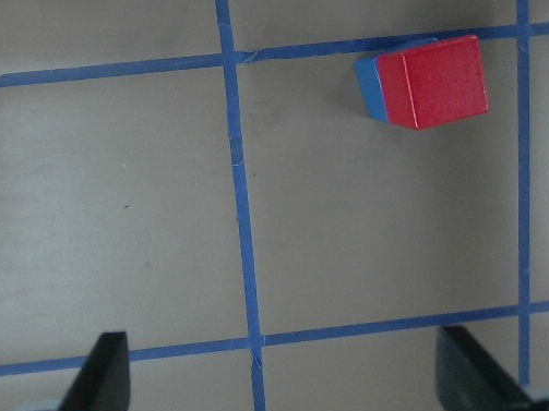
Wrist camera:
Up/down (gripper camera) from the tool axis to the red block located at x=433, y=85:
Up.
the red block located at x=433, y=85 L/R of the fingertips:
Right.
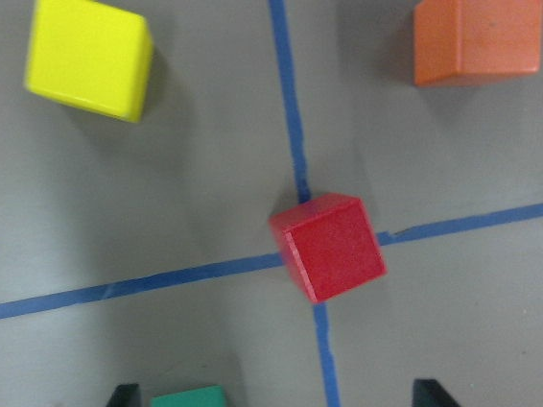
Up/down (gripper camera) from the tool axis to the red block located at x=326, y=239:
Up.
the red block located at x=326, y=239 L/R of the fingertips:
Right.
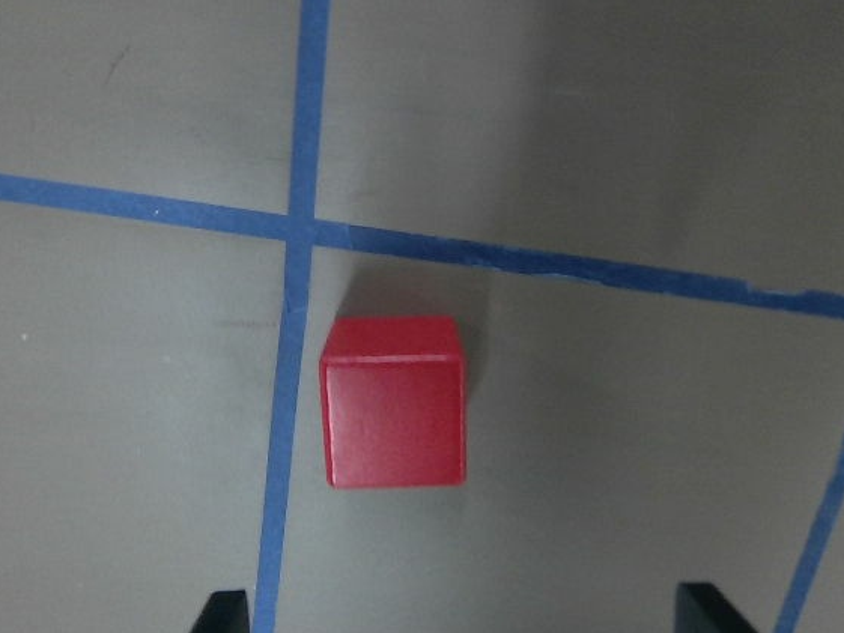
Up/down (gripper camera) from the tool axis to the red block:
Up.
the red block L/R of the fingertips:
Left.
